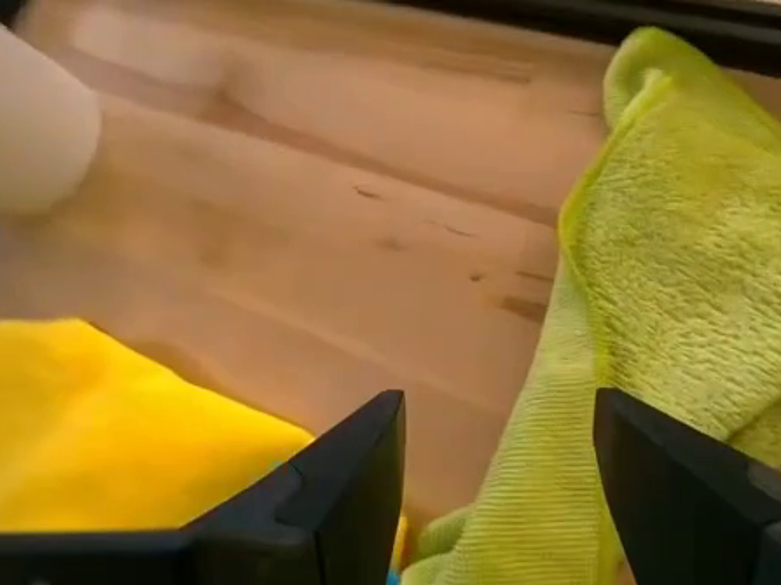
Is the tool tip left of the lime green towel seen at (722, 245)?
yes
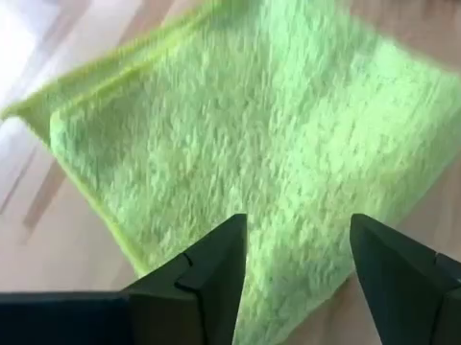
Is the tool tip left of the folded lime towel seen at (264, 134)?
no
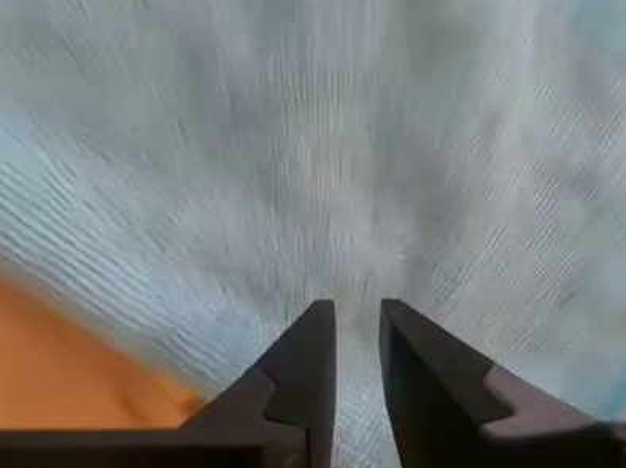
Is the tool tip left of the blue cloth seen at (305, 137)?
no
